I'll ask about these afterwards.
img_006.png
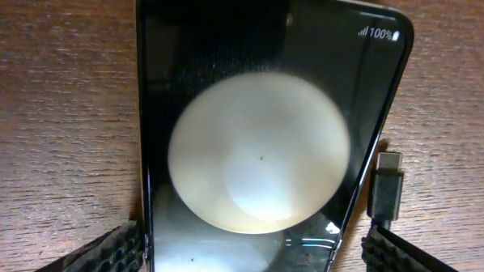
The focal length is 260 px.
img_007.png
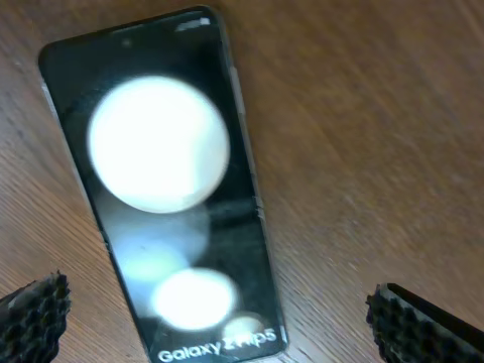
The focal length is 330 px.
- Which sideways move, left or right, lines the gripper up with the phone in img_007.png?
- left
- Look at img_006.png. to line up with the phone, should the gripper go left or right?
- right
